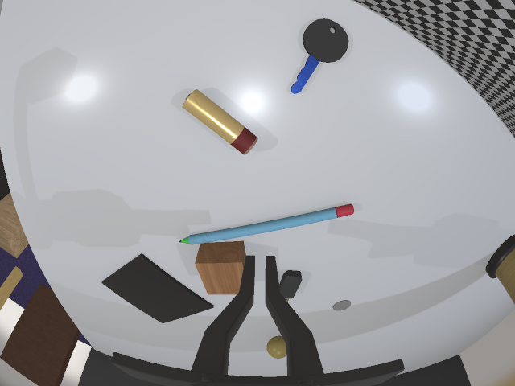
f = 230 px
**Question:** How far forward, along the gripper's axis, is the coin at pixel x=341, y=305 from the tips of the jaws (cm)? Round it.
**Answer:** 5

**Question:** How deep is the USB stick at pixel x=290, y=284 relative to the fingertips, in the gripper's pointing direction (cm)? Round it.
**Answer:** 4

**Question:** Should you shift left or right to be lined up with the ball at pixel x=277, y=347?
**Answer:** right

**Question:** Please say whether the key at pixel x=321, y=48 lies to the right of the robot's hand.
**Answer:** yes

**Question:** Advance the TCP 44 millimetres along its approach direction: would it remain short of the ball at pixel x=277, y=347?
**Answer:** no

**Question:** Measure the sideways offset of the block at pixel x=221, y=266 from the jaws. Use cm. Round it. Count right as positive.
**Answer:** -3

